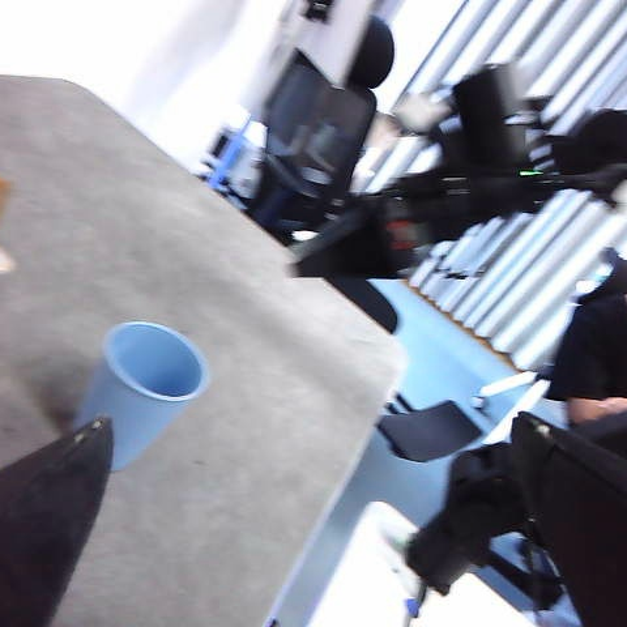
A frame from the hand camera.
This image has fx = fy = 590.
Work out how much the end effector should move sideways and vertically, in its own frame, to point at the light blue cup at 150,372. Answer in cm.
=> Move the gripper 13.9 cm to the left and 15.2 cm down.
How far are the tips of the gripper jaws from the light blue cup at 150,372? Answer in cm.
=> It's 40.7 cm.
